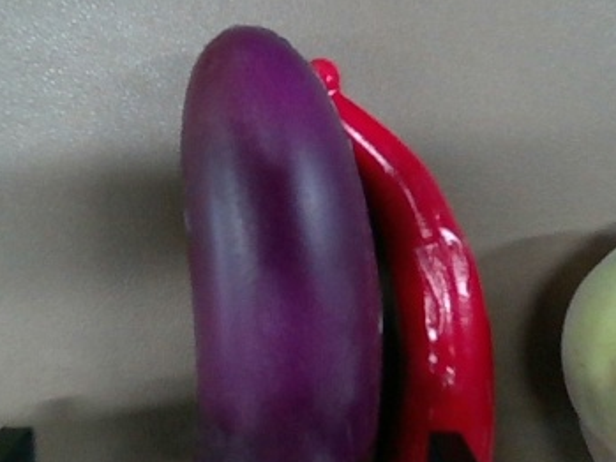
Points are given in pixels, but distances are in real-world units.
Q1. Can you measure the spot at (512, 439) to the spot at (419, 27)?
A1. About 11.4cm, straight-line.

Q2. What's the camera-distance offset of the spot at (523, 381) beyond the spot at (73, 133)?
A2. That's about 3.2cm.

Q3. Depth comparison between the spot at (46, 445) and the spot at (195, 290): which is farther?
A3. Probably the spot at (46, 445).

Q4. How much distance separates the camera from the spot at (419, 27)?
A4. About 17.2cm.

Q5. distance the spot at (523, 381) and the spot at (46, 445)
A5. About 12.6cm.

